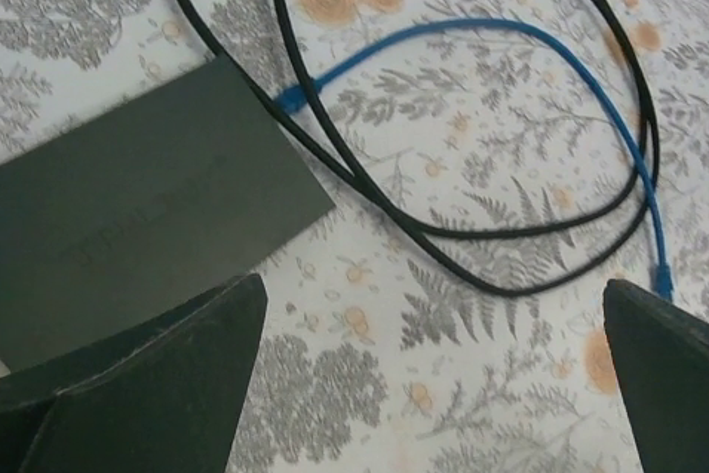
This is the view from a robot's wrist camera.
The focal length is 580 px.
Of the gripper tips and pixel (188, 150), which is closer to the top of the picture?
Pixel (188, 150).
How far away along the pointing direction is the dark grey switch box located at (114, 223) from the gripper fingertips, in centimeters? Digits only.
8.3
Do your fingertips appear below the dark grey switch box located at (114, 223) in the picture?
Yes.
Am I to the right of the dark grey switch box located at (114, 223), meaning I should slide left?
Yes.
